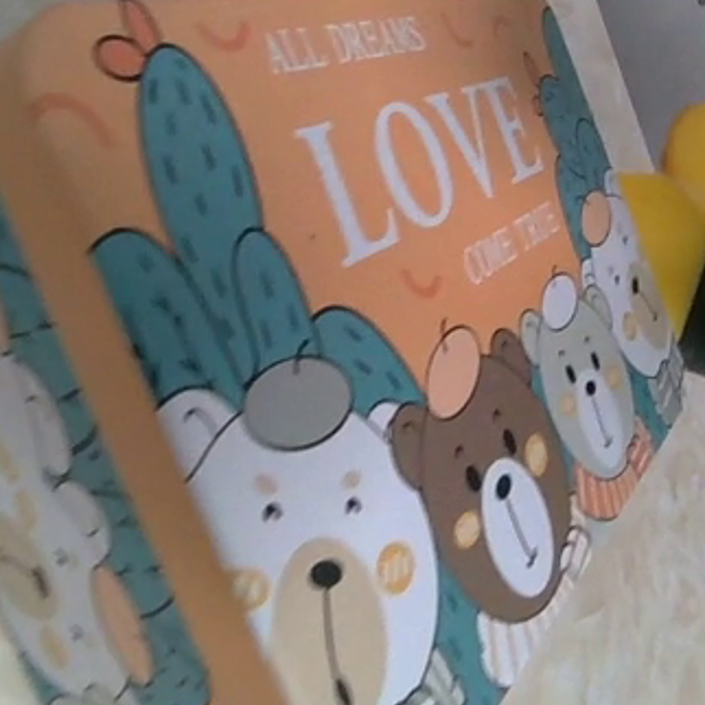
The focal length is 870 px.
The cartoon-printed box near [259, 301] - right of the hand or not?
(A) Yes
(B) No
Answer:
(B) No
